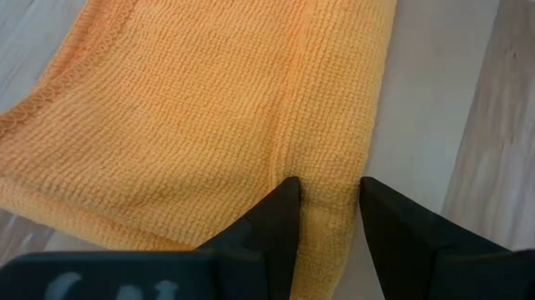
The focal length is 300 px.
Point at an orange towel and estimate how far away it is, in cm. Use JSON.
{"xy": [202, 98], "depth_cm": 11.7}
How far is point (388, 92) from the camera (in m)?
0.12
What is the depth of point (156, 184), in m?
0.11
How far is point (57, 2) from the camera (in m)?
0.12
